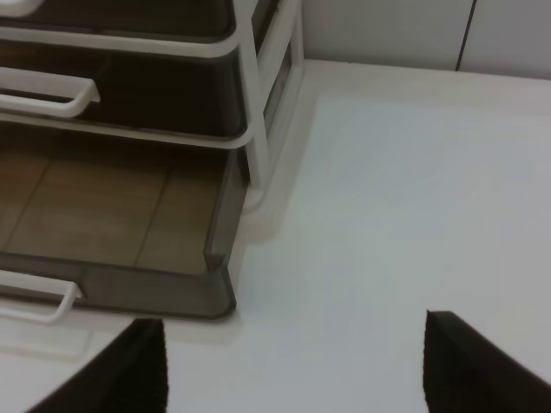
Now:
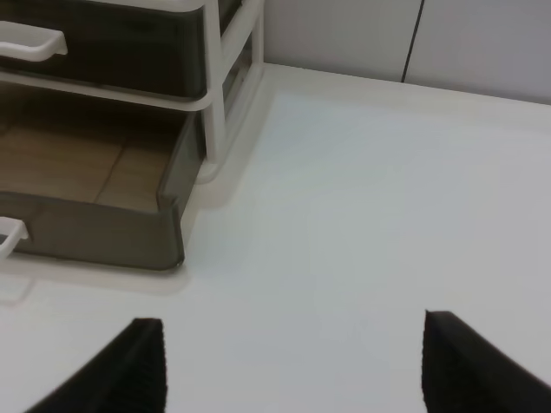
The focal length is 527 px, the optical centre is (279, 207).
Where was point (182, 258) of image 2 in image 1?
[234, 305]
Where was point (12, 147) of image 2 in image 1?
[56, 183]
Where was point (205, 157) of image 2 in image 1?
[249, 185]
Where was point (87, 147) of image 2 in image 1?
[130, 177]
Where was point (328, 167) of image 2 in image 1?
[380, 183]
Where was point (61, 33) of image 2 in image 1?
[92, 81]
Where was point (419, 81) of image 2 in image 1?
[475, 67]
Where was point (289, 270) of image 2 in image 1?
[345, 309]
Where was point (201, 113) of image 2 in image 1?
[243, 147]
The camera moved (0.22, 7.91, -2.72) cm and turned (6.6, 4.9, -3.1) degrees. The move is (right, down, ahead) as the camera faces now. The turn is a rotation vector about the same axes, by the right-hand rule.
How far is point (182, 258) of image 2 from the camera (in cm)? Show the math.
Match in image 1: (234, 305)
Lens distortion: small
Corrected for the turn = (234, 305) rotated by (-6.6, -4.9, 3.1) degrees = (179, 367)
Shift in y = 367 - 258 = 109 px
Pixels from centre = 367 - 207 = 160 px
Depth = (focal length * move down - pixels from centre * move ahead) / shift = (527 * 7.91 - 160 * (-2.72)) / 109 = (4168.57 - (-435.2)) / 109 = 4603.77 / 109 = 42.2 cm
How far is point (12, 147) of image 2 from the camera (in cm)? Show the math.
Match in image 1: (56, 183)
Lens distortion: small
Corrected for the turn = (56, 183) rotated by (-6.6, -4.9, 3.1) degrees = (1, 230)
Shift in y = 230 - 147 = 83 px
Pixels from centre = 230 - 207 = 23 px
Depth = (focal length * move down - pixels from centre * move ahead) / shift = (527 * 7.91 - 23 * (-2.72)) / 83 = (4168.57 - (-62.56)) / 83 = 4231.13 / 83 = 51.0 cm
